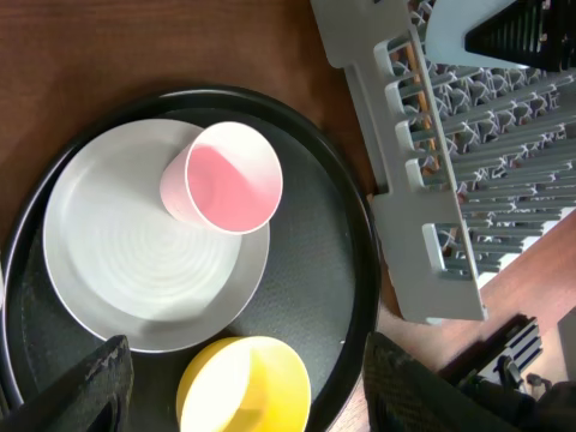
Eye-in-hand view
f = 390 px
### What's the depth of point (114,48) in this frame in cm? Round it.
around 31 centimeters

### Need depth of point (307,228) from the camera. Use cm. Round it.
around 41 centimeters

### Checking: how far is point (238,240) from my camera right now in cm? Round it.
around 36 centimeters

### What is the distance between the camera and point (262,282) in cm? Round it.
around 38 centimeters

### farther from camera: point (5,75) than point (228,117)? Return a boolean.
false

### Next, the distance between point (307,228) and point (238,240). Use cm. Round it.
around 9 centimeters

